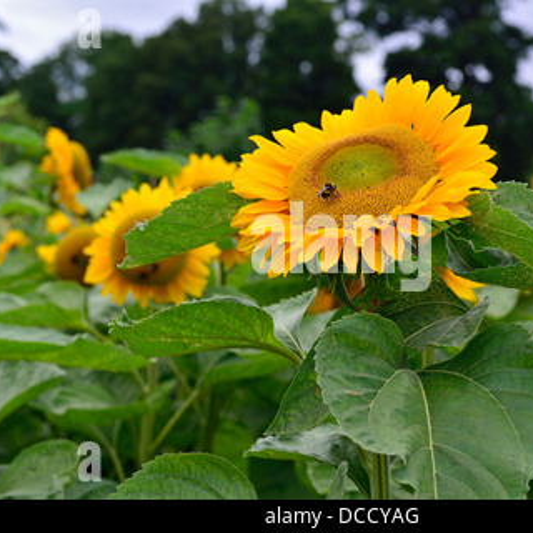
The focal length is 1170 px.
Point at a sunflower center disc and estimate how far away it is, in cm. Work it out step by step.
Position in the image: (362, 174)
Opposite edges: (288, 194), (433, 154)
Size in the image = √((433 - 288)² + (194 - 154)²) = 150 px
True size ≈ 11.9 cm
Depth = focal length × true size / size in the image = 1170 × 11.9 / 150 = 92.8 cm
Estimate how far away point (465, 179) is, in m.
0.872
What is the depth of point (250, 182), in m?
0.933
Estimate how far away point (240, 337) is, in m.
0.980
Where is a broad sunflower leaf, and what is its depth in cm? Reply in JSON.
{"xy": [450, 405], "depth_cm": 84.9}
